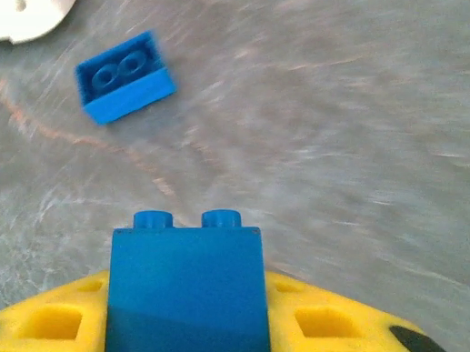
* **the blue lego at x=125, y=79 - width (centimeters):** 4.8
